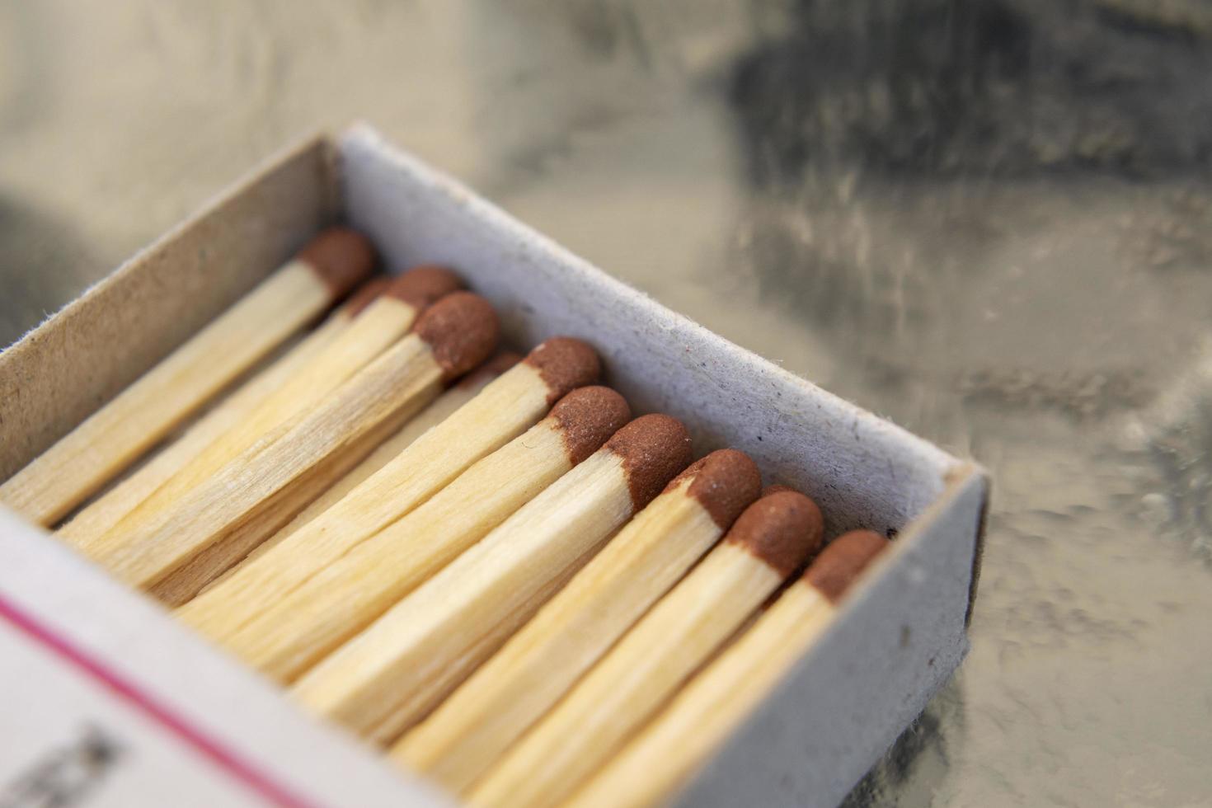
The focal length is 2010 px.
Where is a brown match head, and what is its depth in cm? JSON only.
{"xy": [779, 529], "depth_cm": 7.0}
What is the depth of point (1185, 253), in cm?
9.5
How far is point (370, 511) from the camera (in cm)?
7.2
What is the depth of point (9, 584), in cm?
6.5
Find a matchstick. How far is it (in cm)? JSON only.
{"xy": [400, 482], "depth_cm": 7.3}
